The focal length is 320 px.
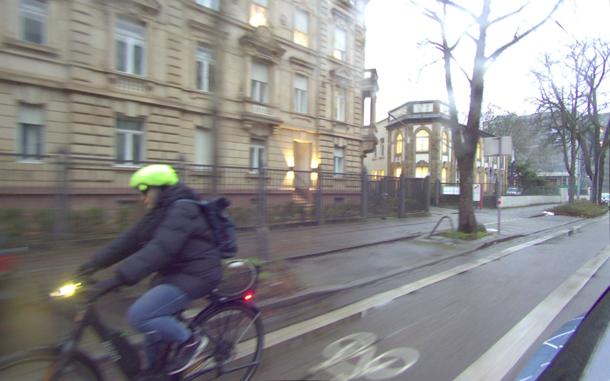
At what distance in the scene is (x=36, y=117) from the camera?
11.2 m

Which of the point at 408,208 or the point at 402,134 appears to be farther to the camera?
the point at 402,134

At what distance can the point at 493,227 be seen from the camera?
1256 cm

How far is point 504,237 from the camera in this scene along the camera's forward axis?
9.96m

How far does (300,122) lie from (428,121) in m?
17.1

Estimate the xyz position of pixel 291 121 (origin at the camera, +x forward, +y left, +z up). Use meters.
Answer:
(18.32, 0.54, 3.66)

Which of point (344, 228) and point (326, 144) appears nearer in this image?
point (344, 228)

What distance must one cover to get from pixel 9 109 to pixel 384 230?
43.3ft

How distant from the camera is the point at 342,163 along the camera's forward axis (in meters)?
21.6

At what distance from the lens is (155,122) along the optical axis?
43.7ft

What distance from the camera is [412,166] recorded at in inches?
1201

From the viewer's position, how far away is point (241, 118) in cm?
1609

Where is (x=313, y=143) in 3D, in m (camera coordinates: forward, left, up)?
(19.49, -0.77, 2.59)

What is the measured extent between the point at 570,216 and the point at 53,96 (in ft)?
90.0

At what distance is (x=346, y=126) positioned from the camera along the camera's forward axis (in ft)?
69.5

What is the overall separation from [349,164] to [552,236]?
479 inches

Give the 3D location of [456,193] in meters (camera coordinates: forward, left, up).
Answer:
(26.20, -12.89, -0.51)

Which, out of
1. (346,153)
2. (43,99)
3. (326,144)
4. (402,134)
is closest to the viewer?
(43,99)

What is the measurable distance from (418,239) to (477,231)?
7.37 ft

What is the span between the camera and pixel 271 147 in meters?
17.4

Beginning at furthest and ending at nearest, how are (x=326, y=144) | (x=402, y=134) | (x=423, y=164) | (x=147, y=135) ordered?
1. (x=402, y=134)
2. (x=423, y=164)
3. (x=326, y=144)
4. (x=147, y=135)

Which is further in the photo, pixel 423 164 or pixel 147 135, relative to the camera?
pixel 423 164

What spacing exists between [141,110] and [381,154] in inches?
1132
